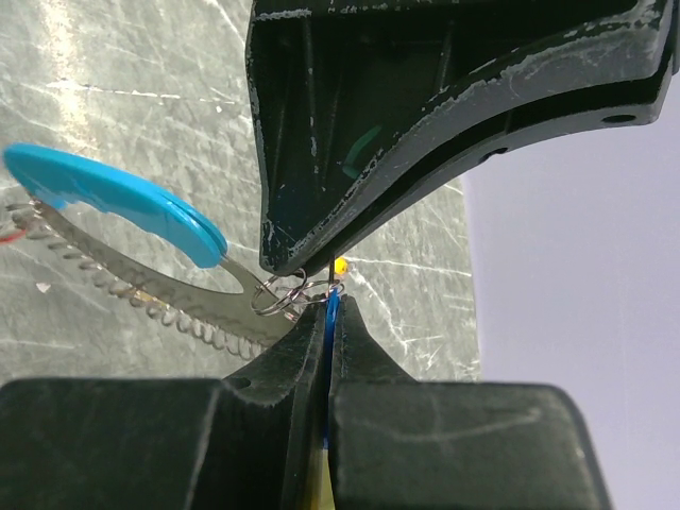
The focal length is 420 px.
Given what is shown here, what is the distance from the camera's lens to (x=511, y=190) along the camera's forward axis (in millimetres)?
707

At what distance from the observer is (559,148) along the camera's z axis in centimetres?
63.9

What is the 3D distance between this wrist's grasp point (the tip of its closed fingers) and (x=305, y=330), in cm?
4.2

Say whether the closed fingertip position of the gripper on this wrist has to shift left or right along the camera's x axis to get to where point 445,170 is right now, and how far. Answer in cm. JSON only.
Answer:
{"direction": "right", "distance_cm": 3.5}

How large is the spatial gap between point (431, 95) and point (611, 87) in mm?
42

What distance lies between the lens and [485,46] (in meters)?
0.09

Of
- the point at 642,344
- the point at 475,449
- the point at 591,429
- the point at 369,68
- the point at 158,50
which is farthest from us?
the point at 591,429

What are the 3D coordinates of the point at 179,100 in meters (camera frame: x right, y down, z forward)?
(-0.175, -0.158, 0.431)

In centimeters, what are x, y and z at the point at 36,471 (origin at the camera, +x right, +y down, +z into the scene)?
(-2.3, 1.6, 3.0)

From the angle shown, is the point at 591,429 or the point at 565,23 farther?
the point at 591,429

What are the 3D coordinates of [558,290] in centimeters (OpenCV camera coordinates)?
(33.6, 6.0, 66.4)

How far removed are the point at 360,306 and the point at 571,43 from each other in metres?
0.53

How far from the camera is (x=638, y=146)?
1.832 ft

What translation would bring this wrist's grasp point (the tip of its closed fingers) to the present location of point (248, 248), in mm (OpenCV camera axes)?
(-109, -24, 329)

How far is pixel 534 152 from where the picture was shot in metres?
0.67

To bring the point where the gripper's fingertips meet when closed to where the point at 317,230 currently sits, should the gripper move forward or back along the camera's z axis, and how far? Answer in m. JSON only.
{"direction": "back", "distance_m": 0.021}

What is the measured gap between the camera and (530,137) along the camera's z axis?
4.64 inches

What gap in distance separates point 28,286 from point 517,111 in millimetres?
397

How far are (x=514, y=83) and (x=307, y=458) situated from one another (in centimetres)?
8.0

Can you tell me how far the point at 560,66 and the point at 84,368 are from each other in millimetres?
424

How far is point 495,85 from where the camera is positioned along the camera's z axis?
0.08 meters

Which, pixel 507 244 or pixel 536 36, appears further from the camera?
pixel 507 244

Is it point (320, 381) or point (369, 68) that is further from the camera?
point (369, 68)

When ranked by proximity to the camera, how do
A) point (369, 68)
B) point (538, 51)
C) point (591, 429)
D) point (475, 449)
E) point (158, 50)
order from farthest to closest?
point (591, 429), point (158, 50), point (369, 68), point (538, 51), point (475, 449)

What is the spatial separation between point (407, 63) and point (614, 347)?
656mm

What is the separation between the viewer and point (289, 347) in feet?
0.32

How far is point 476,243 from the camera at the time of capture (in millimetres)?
770
